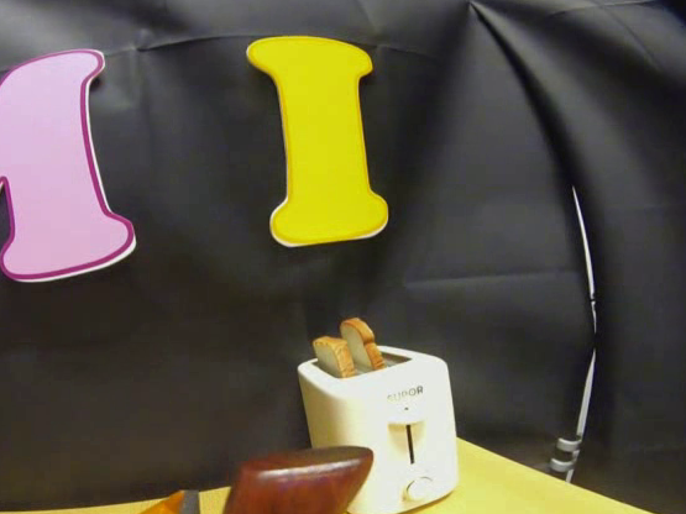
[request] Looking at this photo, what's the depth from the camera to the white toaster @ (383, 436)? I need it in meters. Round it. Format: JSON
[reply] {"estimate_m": 0.32}
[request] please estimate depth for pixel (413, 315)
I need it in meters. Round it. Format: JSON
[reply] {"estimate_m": 0.54}
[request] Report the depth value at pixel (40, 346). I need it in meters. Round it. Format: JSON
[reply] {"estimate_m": 0.32}
